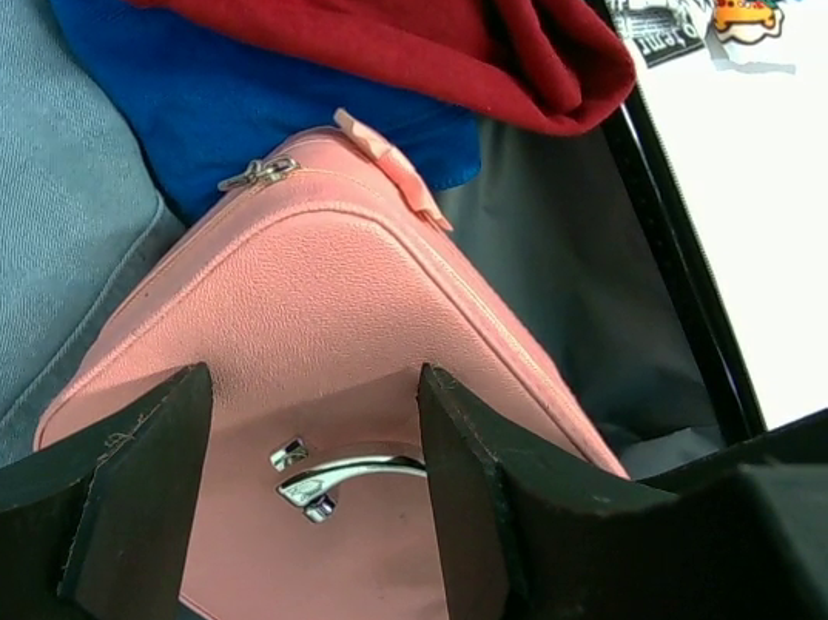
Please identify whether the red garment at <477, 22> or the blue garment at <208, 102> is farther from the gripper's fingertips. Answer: the red garment
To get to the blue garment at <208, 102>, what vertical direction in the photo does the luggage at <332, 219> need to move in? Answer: up
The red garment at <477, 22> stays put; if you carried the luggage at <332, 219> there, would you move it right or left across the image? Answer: right
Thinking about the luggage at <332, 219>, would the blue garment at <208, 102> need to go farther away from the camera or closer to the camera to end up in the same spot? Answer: closer
